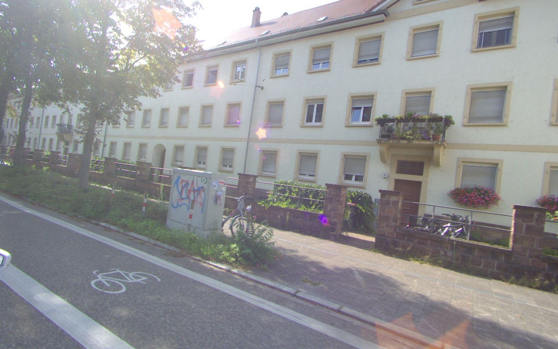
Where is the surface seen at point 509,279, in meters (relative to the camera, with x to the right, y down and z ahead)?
(4.94, 2.01, 6.19)

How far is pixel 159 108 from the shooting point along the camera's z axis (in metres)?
24.8

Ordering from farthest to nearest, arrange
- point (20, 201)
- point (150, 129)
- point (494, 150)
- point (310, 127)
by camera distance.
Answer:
1. point (150, 129)
2. point (310, 127)
3. point (494, 150)
4. point (20, 201)

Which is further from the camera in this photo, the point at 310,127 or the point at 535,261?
the point at 310,127

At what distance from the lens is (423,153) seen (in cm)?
1286

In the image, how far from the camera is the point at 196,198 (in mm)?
6455

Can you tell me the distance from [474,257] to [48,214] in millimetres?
10663

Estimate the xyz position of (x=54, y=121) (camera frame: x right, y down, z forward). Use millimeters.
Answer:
(-30831, -7949, 39201)

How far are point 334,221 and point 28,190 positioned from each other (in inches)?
386

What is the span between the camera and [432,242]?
7.09 meters

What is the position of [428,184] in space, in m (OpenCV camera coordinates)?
(6.54, 0.11, 12.65)

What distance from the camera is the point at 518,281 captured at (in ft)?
20.0

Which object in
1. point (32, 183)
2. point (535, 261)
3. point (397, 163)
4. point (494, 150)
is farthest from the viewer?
point (397, 163)

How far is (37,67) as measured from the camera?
12.4m

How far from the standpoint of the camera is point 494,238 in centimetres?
1117

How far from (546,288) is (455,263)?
1597mm

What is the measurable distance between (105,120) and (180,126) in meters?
14.0

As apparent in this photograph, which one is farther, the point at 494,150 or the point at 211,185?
the point at 494,150

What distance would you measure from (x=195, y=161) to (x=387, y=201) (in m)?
16.9

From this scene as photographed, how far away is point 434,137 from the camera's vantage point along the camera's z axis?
39.5 ft

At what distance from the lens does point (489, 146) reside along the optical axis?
11.5 metres

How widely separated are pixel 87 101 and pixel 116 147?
21531mm
